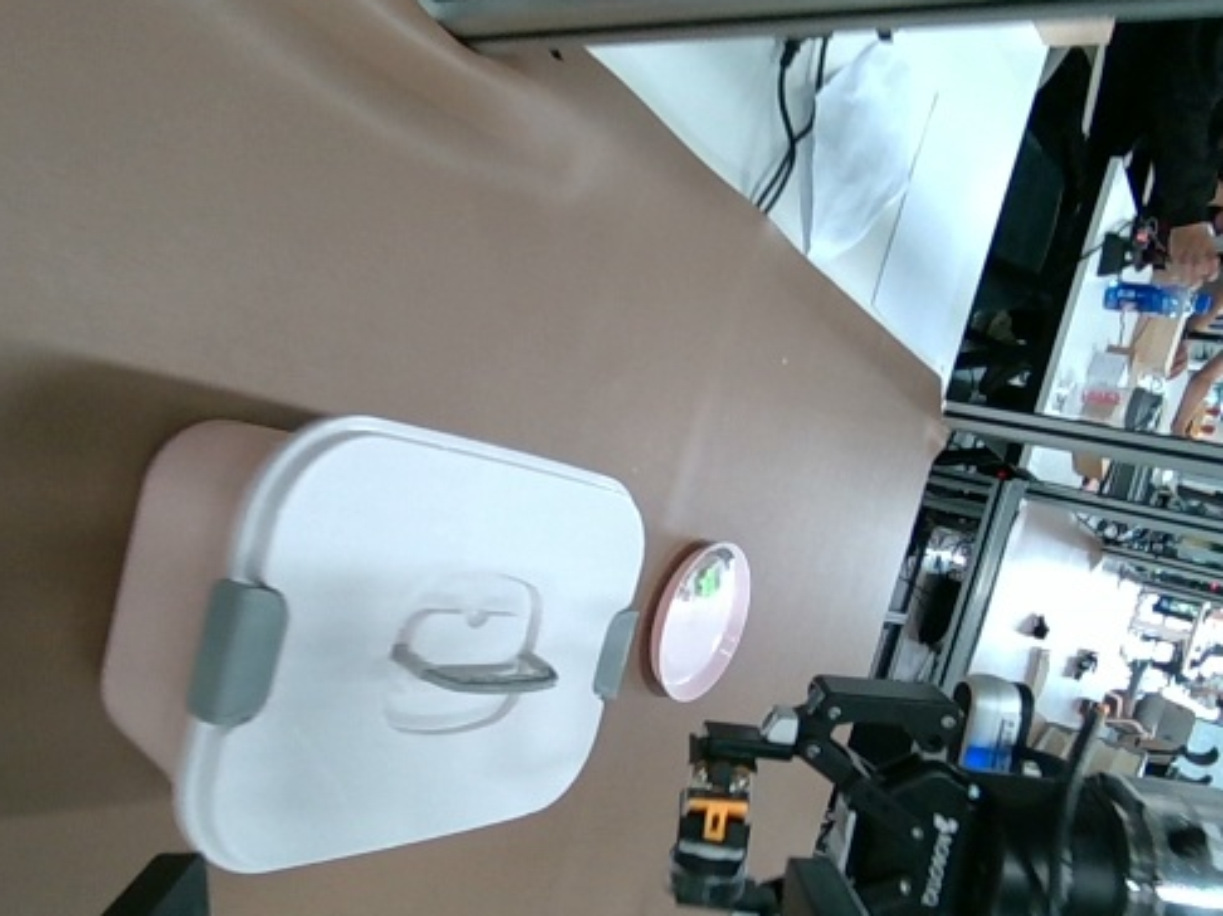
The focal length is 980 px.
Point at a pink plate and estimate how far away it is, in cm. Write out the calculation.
Position in the image: (703, 607)
Opposite edges: (681, 701), (717, 544)
Size in the image = √((717 - 681)² + (701 - 544)²) = 161 px
True size ≈ 18.2 cm
Distance = focal length × true size / size in the image = 980 × 18.2 / 161 = 110.8 cm
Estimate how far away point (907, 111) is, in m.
1.213
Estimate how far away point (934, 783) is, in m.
0.388
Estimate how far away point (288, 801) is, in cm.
48.7
